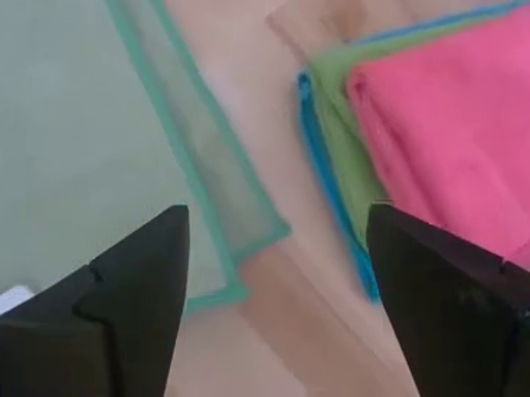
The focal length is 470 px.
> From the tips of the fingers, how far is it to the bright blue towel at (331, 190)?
0.134 m
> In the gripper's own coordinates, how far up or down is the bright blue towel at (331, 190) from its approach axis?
down: 0.052 m
